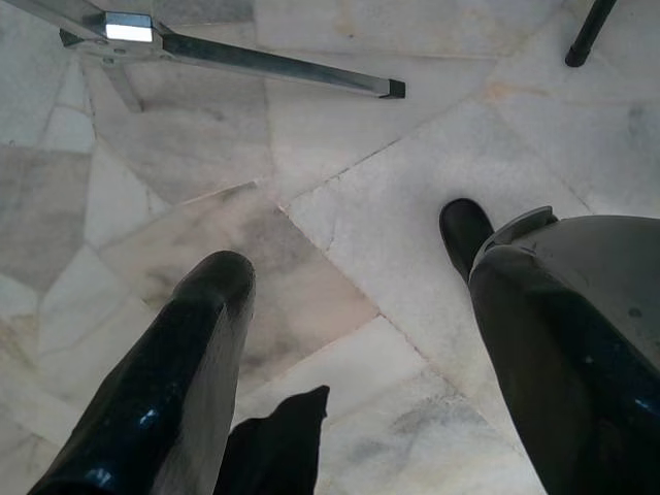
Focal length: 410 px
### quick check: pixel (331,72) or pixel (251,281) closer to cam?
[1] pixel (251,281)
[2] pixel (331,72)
[1] pixel (251,281)

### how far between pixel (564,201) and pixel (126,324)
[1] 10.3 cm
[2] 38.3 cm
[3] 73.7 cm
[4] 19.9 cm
[3] 73.7 cm

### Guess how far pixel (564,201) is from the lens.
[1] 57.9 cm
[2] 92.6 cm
[1] 57.9 cm

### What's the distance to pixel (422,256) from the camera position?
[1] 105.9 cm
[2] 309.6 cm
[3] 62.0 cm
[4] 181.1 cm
[3] 62.0 cm

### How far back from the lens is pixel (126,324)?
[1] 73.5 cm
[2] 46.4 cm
[1] 73.5 cm

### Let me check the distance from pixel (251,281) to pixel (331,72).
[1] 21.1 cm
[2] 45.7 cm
[2] 45.7 cm

